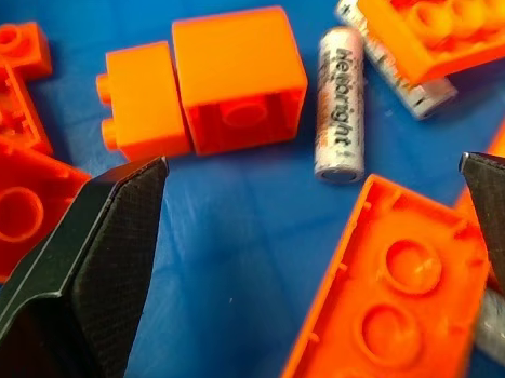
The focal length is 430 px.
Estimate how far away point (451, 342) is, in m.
0.095
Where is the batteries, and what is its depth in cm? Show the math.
Pixel: (341, 104)
Edges: (317, 105), (363, 105)
Size in the image = 363 − 317 = 46 px
Actual size ≈ 1.4 cm
Distance from the camera = focal length × actual size / size in the image = 430 × 1.4 / 46 = 13.1 cm
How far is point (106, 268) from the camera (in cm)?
6.7
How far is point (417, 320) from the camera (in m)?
0.096
